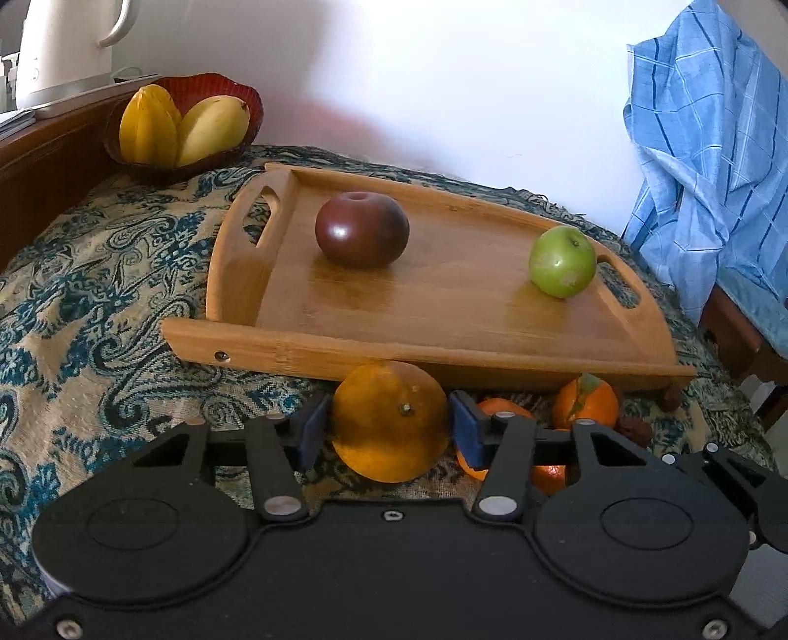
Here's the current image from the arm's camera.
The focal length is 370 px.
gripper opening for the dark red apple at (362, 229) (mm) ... 66
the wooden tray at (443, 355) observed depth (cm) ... 18.3
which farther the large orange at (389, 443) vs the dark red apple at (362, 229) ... dark red apple
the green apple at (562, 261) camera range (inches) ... 10.4
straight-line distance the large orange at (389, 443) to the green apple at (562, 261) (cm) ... 21.1
